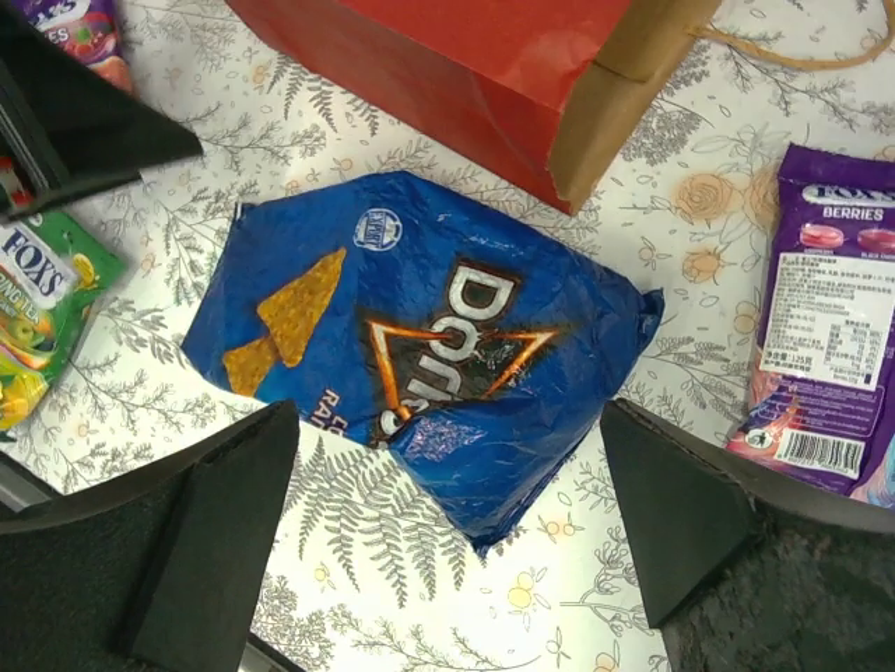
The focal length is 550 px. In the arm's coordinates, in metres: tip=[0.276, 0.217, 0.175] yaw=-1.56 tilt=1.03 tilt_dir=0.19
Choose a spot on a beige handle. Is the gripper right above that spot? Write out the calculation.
Beige handle: at (783, 58)
Spot straight below the gripper: (522, 411)
Gap right in the picture ~ 0.140 m
Gap up in the picture ~ 0.190 m
Picture right, in the arm's axes = (cos(yaw), sin(yaw)) = (cos(-1.56), sin(-1.56)) = (0.011, -1.000)
Picture up, in the arm's axes = (-sin(yaw), cos(yaw)) = (1.000, 0.011)
Move = gap right * picture right + gap up * picture up = 0.140 * (0.011, -1.000) + 0.190 * (1.000, 0.011) = (0.192, -0.138) m
New position = tip + move = (0.276, 0.217) + (0.192, -0.138) = (0.468, 0.079) m
Length of the move = sqrt(0.192**2 + (-0.138)**2) = 0.236 m
Lined up (within 0.02 m)? 0.236 >= 0.02, so no
